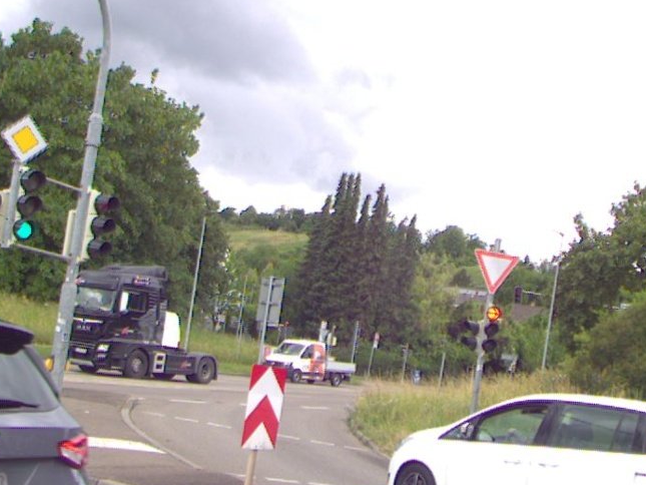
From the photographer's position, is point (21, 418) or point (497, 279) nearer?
point (21, 418)

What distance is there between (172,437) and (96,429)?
1193cm

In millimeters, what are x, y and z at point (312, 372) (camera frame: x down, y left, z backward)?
(6867, 537, -53704)

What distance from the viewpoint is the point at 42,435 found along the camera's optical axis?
143 inches

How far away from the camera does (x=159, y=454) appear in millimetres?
12622

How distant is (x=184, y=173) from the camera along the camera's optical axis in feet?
207

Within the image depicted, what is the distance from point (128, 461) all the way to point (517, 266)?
14457 mm

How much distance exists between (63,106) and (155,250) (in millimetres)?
10726

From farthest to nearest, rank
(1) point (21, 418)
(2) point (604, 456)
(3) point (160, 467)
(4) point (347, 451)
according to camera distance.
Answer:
1. (4) point (347, 451)
2. (3) point (160, 467)
3. (2) point (604, 456)
4. (1) point (21, 418)

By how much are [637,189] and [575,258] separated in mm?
5039

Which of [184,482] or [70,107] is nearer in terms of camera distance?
[184,482]

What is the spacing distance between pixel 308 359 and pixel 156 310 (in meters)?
20.2

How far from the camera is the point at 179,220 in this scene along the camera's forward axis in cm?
6722

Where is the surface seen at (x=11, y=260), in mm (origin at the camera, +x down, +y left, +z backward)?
(1010, 17308, -55150)

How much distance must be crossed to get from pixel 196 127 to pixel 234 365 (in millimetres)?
15462

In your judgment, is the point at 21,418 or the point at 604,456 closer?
the point at 21,418

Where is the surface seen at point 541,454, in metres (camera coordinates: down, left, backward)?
(1.98, -2.13, -9.46)

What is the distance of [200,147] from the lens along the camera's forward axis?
216 feet

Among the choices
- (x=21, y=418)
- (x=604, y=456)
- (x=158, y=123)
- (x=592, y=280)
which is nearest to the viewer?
(x=21, y=418)

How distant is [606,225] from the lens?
45.2 metres

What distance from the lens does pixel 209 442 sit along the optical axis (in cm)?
1600

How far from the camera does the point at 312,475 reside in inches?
549

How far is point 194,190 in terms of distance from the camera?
6472 cm
